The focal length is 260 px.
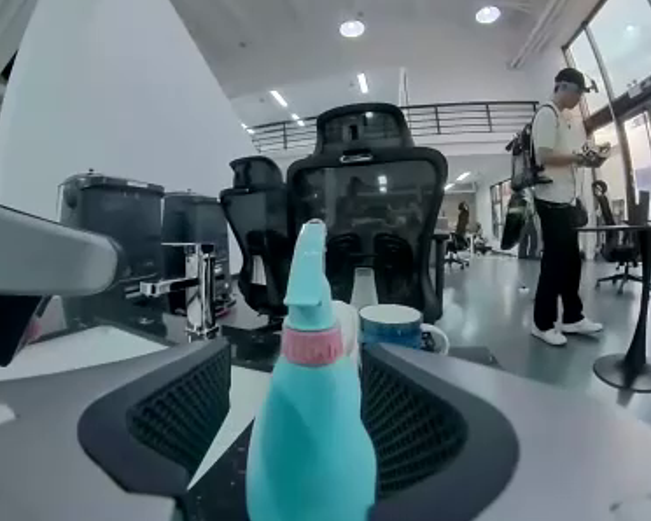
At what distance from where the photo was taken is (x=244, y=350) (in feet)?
1.446

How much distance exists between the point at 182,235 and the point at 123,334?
4.865 ft

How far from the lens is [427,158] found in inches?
28.12

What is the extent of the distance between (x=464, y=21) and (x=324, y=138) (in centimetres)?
644.8

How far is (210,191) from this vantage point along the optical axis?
110.15 inches

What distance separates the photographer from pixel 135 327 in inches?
18.59

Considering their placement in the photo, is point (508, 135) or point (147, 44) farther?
point (508, 135)

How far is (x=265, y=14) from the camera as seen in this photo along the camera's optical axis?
13.404ft

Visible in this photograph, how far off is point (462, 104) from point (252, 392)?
6.597 metres

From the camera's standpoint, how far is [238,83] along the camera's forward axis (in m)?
5.695

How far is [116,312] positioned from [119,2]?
101.61 inches

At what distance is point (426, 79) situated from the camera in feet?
16.812

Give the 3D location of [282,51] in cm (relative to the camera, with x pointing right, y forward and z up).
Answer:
(-94.3, 501.1, 493.2)

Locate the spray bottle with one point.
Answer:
(312, 450)

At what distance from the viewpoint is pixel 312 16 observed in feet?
13.825

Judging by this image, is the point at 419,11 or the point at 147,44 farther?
the point at 419,11

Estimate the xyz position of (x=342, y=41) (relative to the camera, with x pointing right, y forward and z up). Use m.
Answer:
(0.490, 4.780, 4.952)

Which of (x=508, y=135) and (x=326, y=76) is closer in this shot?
(x=508, y=135)
